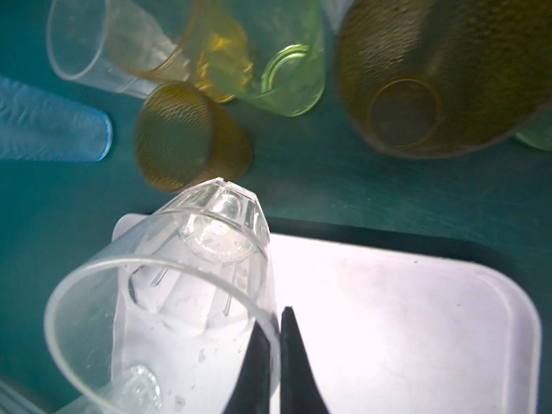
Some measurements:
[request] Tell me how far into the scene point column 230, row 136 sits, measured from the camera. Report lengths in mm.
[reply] 170mm
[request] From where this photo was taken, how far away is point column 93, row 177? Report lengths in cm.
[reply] 31.0cm
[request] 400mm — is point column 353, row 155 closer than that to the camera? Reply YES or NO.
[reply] YES
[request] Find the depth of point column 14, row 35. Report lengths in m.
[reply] 0.374m
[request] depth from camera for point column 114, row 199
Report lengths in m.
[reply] 0.296m
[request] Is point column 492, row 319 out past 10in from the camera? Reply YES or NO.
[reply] NO
